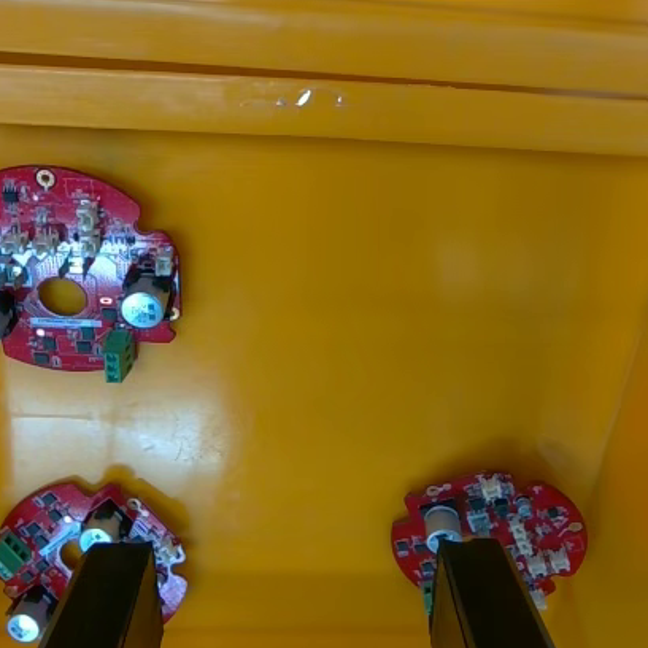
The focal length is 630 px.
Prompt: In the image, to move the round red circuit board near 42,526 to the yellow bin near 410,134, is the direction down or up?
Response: up

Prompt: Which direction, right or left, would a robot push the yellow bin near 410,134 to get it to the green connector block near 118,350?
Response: left

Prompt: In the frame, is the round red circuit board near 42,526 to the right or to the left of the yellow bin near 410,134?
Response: left

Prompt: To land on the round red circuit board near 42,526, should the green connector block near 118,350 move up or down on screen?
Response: down

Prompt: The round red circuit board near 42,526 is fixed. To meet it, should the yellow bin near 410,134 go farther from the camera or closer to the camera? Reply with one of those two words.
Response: farther

